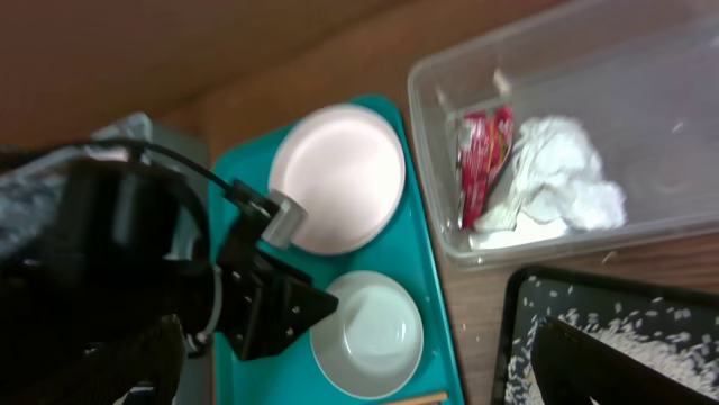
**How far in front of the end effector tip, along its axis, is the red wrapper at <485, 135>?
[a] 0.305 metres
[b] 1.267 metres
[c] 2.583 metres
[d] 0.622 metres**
a

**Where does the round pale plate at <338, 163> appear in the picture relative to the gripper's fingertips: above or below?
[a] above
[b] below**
a

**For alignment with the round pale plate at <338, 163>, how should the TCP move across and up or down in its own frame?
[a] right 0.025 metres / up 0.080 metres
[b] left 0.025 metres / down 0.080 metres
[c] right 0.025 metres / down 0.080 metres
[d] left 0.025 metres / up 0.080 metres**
b

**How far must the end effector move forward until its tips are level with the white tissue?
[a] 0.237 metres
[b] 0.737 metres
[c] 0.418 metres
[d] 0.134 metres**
a

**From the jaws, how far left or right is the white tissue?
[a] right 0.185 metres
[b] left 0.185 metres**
a

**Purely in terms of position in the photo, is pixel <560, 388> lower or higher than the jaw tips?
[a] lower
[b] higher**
a

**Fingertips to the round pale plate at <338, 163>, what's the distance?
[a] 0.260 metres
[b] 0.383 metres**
b

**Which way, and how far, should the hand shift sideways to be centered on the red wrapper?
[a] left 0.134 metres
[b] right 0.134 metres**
b

